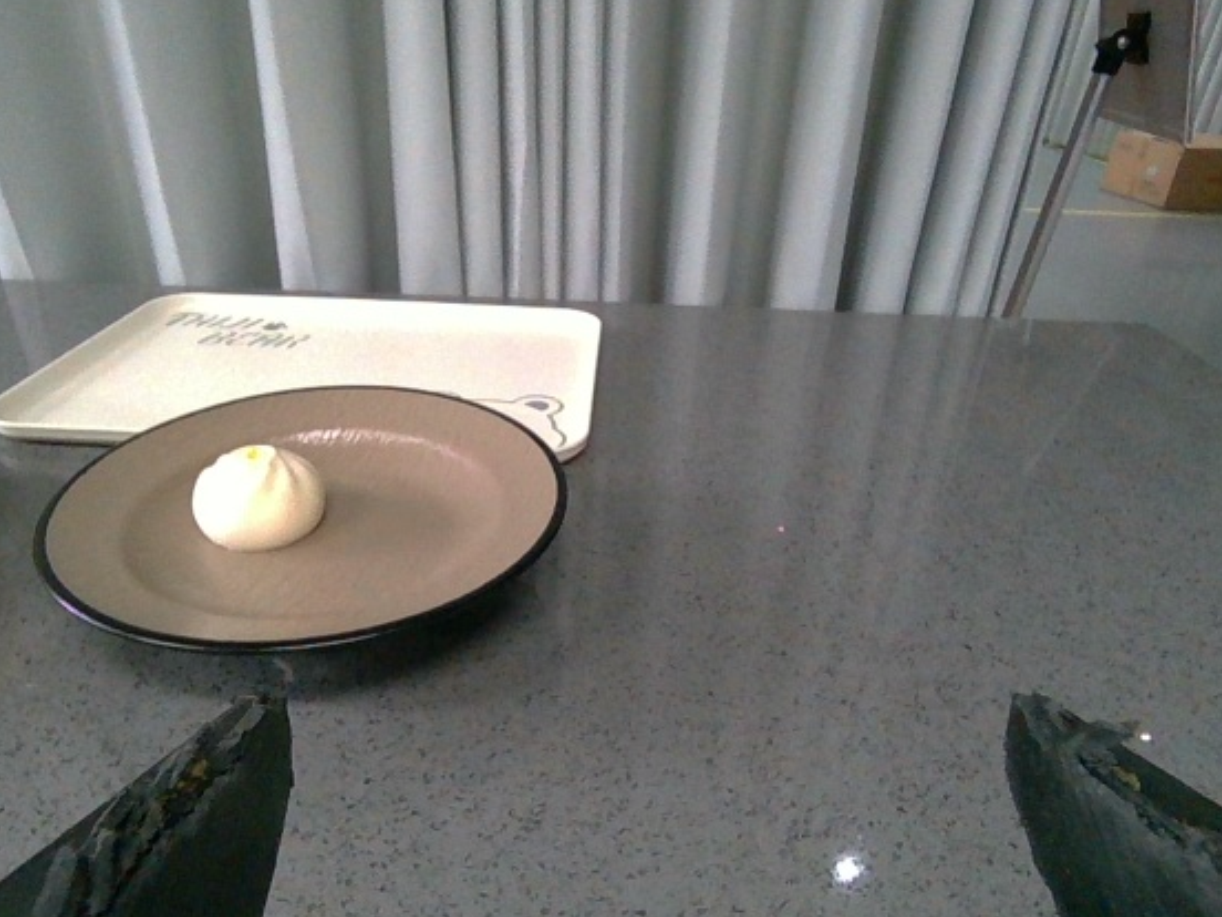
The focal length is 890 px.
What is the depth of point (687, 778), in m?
0.312
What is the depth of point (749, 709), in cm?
34.3
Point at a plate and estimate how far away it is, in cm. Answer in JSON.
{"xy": [448, 497], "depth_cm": 42.9}
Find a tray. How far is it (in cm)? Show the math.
Location: (187, 353)
Edge pixels: (49, 364), (593, 383)
Apparent span = √((593 − 49)² + (383 − 364)²) = 544 px
Real span ≈ 37.6 cm
Depth = focal length × real span / apparent span = 890 × 37.6 / 544 = 61.5 cm
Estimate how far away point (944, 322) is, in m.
0.772
